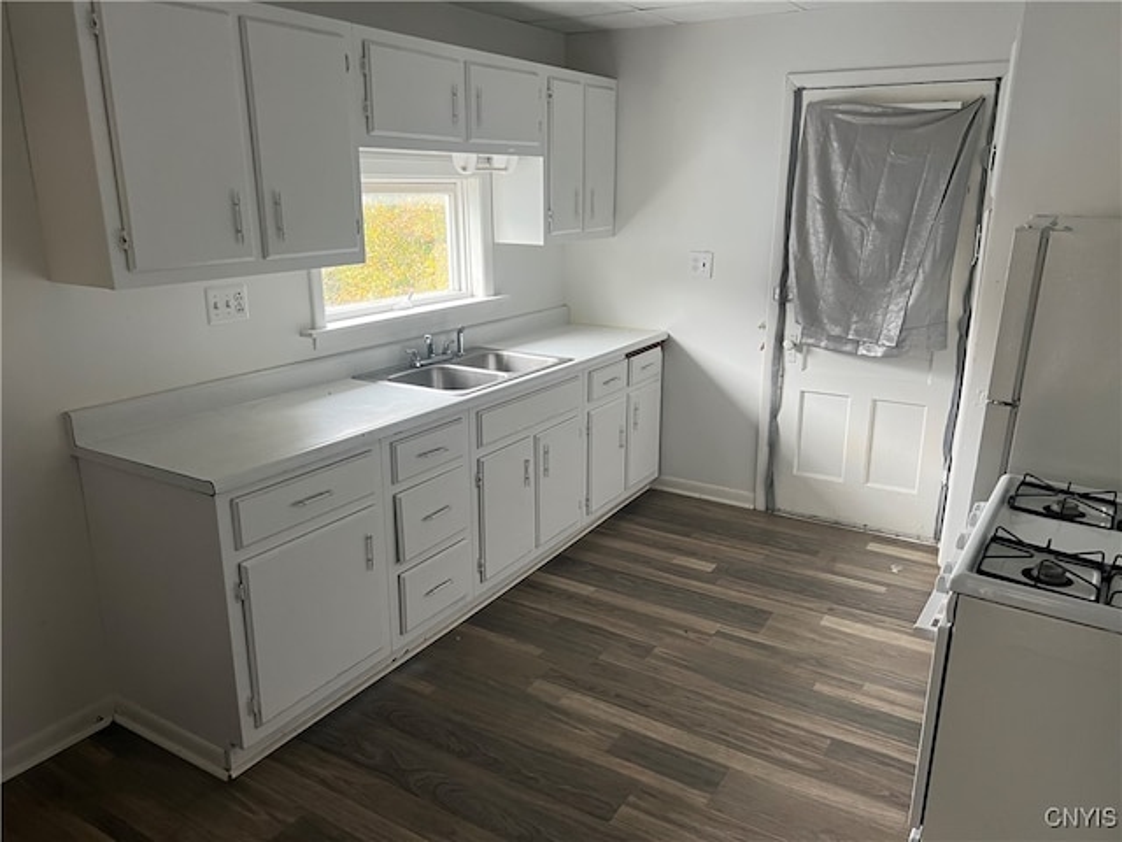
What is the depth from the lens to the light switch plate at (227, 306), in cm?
273.2
